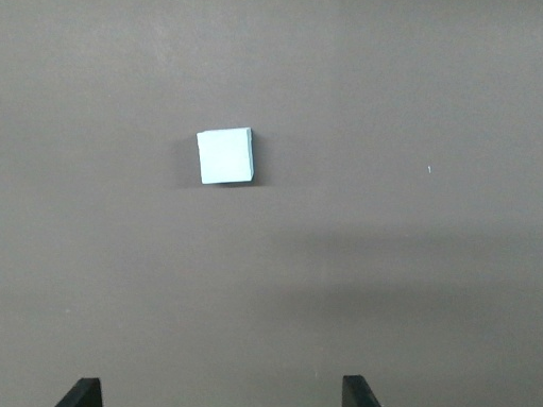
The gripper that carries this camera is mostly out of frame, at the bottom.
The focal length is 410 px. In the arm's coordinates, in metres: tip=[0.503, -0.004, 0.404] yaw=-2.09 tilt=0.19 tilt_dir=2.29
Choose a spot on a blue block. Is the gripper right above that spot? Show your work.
Blue block: pixel (226, 158)
Going straight down, the gripper lands at: (260, 214)
Offset right in the picture ≈ -0.038 m
Offset up in the picture ≈ 0.077 m
Picture right, in the arm's axes = (cos(yaw), sin(yaw)) = (cos(-2.09), sin(-2.09)) = (-0.496, -0.868)
Picture up, in the arm's axes = (-sin(yaw), cos(yaw)) = (0.868, -0.496)
Move = offset right · picture right + offset up · picture up = -0.038 · (-0.496, -0.868) + 0.077 · (0.868, -0.496) = (0.086, -0.005) m
Goal = tip + move = (0.503, -0.004) + (0.086, -0.005) = (0.589, -0.009) m
Length of the move = √(0.086² + (-0.005)²) = 0.086 m
Lined up (within 0.02 m)? 0.086 ≥ 0.02, so no
